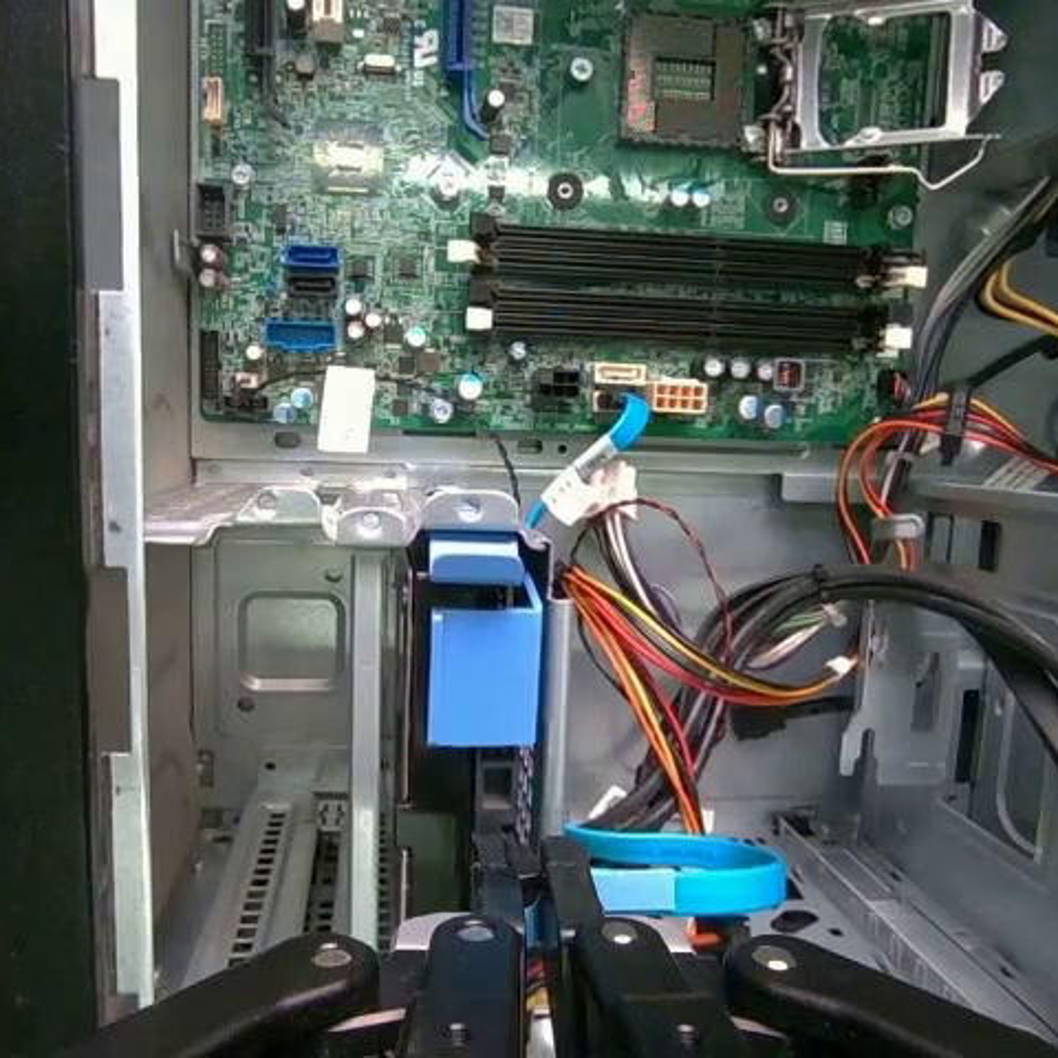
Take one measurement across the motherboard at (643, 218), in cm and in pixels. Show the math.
True size: about 24.2 cm
Opposite edges: (192, 208), (913, 224)
Apparent size = sqrt((913 - 192)^2 + (224 - 208)^2) = 721 px
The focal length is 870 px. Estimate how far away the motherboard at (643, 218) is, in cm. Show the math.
Depth = focal length * true size / apparent size = 870 * 24.2 / 721 = 29.2 cm
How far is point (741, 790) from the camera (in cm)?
33.9
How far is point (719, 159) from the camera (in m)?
0.292
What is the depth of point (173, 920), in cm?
23.6
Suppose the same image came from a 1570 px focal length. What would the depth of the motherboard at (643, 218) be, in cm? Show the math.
Depth = focal length * true size / apparent size = 1570 * 24.2 / 721 = 52.7 cm
